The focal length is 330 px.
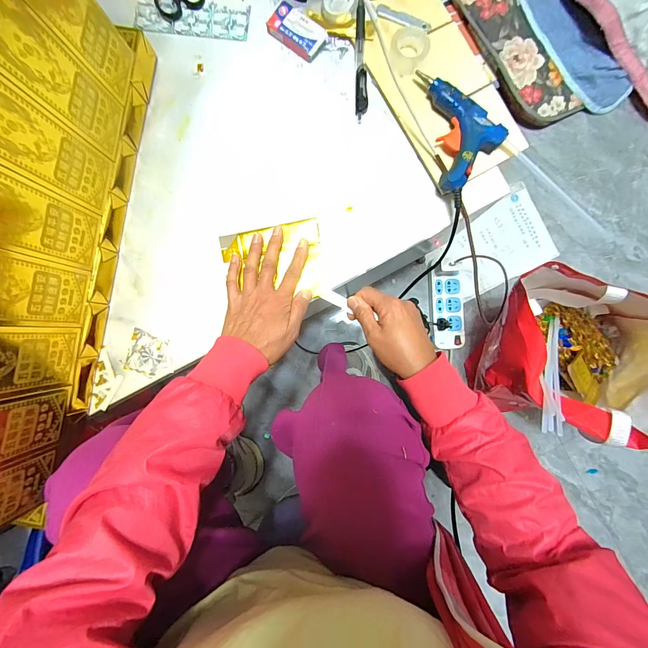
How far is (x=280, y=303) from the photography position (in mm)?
379

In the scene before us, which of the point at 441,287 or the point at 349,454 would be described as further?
the point at 441,287

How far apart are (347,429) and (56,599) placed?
22.0 cm

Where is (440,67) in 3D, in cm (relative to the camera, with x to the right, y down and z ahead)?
(14.6, -32.1, 40.9)

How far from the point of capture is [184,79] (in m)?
0.416

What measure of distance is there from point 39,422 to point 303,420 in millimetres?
275

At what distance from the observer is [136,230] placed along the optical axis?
41.3 centimetres

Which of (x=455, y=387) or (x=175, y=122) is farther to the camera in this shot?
(x=175, y=122)

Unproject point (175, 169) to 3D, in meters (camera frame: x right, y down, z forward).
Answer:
(-0.187, -0.196, 0.413)

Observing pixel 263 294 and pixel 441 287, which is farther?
pixel 441 287

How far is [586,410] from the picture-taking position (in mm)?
510

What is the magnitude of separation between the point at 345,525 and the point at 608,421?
17.87 inches

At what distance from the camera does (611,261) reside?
74.0 centimetres

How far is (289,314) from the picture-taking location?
37.8cm

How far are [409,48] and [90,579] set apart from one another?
60.4 cm

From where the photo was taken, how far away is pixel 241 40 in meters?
0.418

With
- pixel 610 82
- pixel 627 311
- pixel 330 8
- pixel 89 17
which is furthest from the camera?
pixel 610 82

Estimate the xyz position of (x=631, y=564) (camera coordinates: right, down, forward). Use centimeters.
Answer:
(66.7, 52.2, 71.0)

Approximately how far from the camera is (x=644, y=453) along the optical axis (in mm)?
722

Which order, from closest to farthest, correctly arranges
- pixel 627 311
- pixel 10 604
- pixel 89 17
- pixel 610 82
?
1. pixel 10 604
2. pixel 89 17
3. pixel 627 311
4. pixel 610 82

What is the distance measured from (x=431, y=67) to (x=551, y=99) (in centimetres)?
52.8

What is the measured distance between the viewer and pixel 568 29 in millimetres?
719

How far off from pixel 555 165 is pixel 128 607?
3.408 ft
